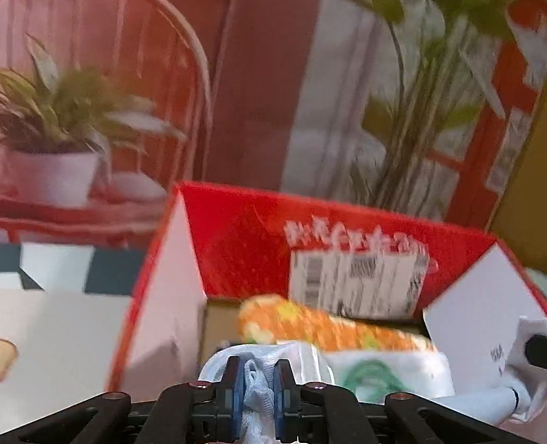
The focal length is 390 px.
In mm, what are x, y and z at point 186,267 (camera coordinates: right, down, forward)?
(-69, 36, 308)

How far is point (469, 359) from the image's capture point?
0.302 metres

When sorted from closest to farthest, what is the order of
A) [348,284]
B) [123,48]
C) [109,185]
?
[348,284] < [123,48] < [109,185]

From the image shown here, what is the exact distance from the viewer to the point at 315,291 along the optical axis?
363 millimetres

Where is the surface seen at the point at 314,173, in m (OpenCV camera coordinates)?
(0.059, -0.071, 0.569)

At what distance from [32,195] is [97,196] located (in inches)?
4.12

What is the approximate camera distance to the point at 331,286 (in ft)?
1.183

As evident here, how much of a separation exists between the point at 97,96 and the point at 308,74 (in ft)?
0.886

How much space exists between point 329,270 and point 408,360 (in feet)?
0.361

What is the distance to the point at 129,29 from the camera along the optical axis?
0.418 metres

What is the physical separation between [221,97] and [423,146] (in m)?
0.302

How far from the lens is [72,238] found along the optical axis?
1.818ft

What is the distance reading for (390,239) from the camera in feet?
1.120

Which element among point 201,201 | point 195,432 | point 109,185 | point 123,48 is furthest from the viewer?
point 109,185

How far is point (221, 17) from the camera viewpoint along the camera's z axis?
16.95 inches

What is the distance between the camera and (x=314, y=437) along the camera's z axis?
0.092 metres

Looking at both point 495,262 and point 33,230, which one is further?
point 33,230

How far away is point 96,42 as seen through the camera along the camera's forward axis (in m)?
0.417

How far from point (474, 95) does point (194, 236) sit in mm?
464

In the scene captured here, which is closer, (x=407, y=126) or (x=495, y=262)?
(x=495, y=262)

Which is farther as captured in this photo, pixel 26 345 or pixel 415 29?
pixel 415 29

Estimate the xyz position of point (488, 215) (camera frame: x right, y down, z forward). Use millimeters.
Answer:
(387, -23, 640)

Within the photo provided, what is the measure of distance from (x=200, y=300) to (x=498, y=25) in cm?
55.5
